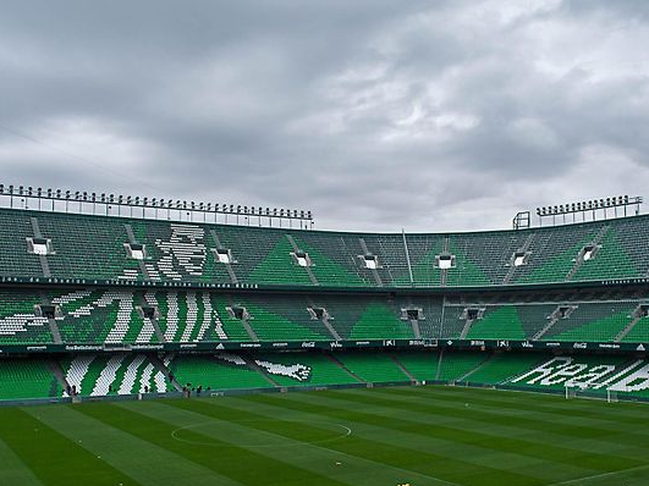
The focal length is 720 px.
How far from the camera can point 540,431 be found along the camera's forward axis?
133 ft

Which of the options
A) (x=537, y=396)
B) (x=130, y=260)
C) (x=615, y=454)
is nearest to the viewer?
(x=615, y=454)

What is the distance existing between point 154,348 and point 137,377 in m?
3.17

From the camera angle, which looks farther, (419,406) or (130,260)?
(130,260)

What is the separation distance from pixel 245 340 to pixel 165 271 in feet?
34.9

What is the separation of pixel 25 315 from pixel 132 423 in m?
22.0

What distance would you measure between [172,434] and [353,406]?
16.3 m

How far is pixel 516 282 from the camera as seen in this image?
76300 millimetres

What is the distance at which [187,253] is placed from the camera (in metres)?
74.0

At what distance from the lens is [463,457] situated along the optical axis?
33.7 m

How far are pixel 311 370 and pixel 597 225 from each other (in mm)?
34916

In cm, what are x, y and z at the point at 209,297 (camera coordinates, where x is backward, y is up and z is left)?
(-7302, -554, 1166)

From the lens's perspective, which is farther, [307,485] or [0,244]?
[0,244]

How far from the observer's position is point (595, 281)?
68.0 metres

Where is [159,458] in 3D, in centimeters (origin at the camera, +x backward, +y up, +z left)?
(-3381, -1014, 775)

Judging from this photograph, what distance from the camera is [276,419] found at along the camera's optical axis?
46046mm

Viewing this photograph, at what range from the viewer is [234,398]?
58103mm

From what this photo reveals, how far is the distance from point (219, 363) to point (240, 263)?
12.3 metres

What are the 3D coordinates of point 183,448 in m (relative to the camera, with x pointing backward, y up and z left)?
(-36.22, -10.39, 7.08)

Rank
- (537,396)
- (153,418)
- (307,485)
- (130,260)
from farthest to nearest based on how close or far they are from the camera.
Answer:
(130,260), (537,396), (153,418), (307,485)

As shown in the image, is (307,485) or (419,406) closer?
(307,485)

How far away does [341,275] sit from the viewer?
79.0 meters

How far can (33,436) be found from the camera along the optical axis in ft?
131
